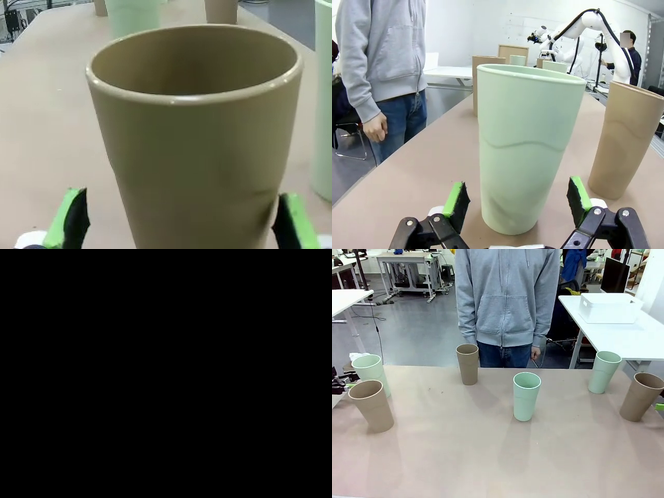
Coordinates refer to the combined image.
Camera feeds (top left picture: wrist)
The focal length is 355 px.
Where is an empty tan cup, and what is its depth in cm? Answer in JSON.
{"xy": [193, 147], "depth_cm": 11.3}
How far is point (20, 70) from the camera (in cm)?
62.1
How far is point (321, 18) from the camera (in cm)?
22.3
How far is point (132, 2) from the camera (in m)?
0.477
